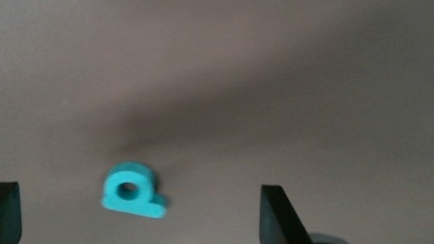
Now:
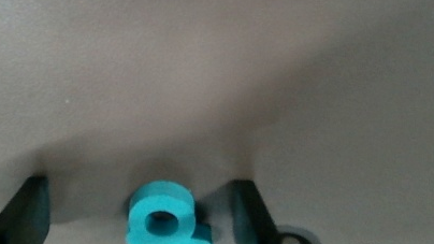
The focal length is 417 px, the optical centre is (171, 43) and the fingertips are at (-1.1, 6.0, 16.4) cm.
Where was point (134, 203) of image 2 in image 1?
[109, 176]
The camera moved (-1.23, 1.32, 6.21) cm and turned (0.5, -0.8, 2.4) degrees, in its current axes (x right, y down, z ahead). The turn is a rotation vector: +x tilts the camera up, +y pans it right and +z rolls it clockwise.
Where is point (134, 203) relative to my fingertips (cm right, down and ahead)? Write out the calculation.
In image 1: (109, 176)
Lens distortion: small
Corrected for the turn = (109, 176) rotated by (-0.5, 0.8, -2.4) degrees = (120, 182)
Disparity in y = 182 - 203 = -21 px
Pixels from centre = 182 - 43 = 139 px
Depth = (focal length · move down - pixels from centre · move ahead) / disparity = (417 · 1.32 - 139 · 6.21) / (-21) = (550.44 - 863.19) / (-21) = -312.75 / (-21) = 14.9 cm
Right of the camera = (x - centre x) · depth / focal length = (134 - 171) · 14.9 / 417 = -1.3 cm
Down from the camera = (y - centre y) · depth / focal length = (203 - 43) · 14.9 / 417 = 5.7 cm
From the fingertips = (right, down, depth) - fingertips = (-1.3, 5.7, 14.9) - (-1.1, 6.0, 16.4) = (-0.2, -0.3, -1.5) cm
Would the fingertips close on that exact spot? yes
